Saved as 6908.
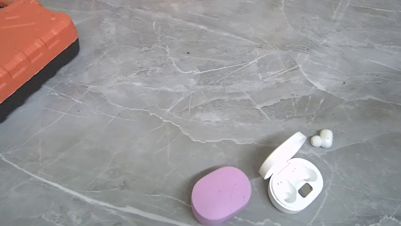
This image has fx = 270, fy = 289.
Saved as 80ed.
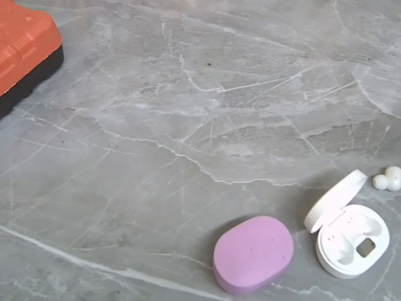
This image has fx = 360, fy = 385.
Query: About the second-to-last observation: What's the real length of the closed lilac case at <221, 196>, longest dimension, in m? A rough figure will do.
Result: About 0.06 meters.
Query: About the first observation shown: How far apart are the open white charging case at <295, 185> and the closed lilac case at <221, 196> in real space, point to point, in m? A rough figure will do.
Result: Roughly 0.08 meters in a straight line.
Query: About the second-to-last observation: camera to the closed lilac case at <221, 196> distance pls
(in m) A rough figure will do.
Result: The camera is 0.25 meters from the closed lilac case at <221, 196>.
